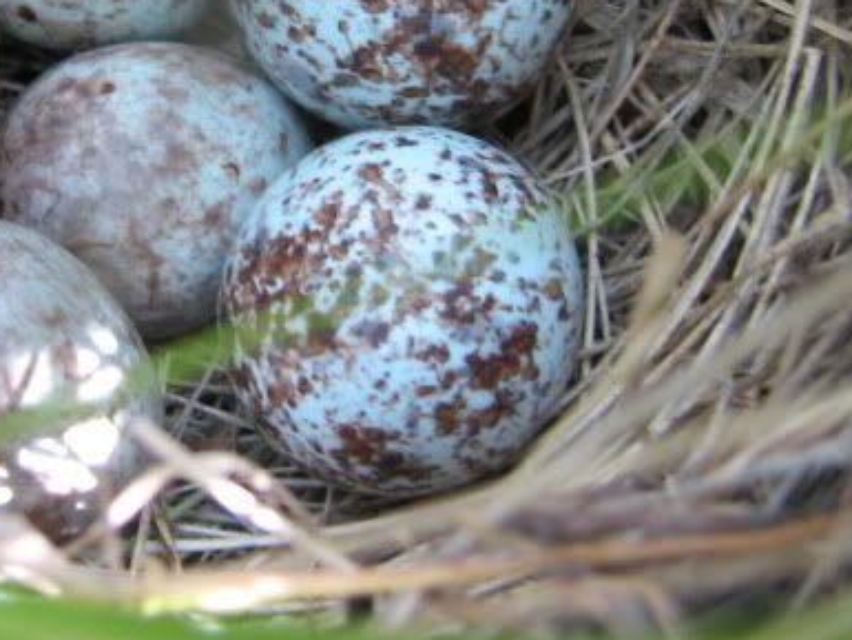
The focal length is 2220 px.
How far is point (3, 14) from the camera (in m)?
0.121
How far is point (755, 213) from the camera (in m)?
0.106
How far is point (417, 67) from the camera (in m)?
0.114
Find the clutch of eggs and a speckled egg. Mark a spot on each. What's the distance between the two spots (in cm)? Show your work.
Clutch of eggs: at (184, 140), depth ≈ 11.5 cm
Speckled egg: at (403, 311), depth ≈ 10.5 cm
Difference in the image plane ≈ 1.3 cm
Depth difference = 11.5 - 10.5 = 1.0 cm
Distance = √(difference in the image plane² + depth difference²) = √(1.3² + 1.0²) = 1.6 cm
